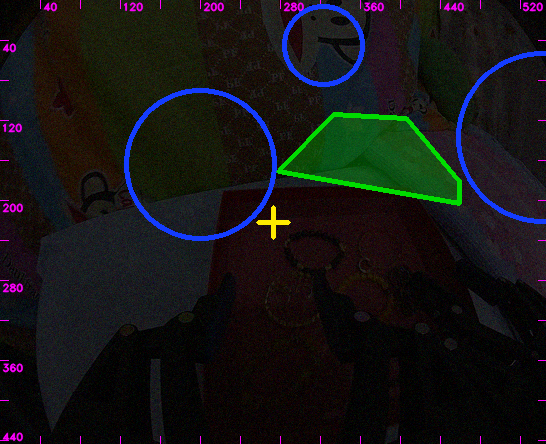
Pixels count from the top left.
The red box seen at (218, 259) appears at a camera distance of eighteen centimetres.
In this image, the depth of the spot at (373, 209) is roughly twenty-six centimetres.
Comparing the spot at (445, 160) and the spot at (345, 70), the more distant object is the spot at (445, 160).
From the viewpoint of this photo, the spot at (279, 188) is twenty-three centimetres away.
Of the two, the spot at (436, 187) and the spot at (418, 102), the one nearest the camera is the spot at (436, 187).
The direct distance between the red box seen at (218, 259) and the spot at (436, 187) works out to thirty-two centimetres.
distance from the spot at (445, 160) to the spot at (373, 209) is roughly twenty-four centimetres
